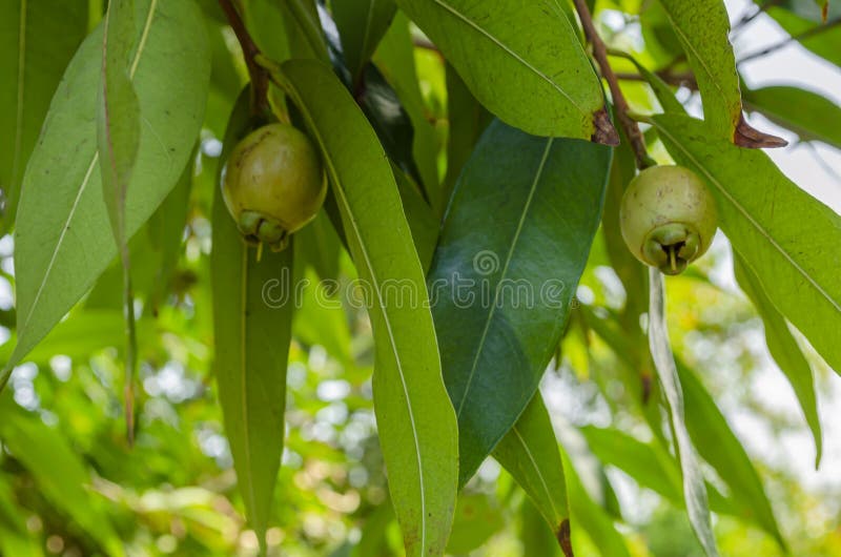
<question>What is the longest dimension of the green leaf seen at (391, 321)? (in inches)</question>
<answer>That's around 6.4in.</answer>
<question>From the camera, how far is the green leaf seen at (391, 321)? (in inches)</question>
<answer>It's roughly 17.5in from the lens.</answer>
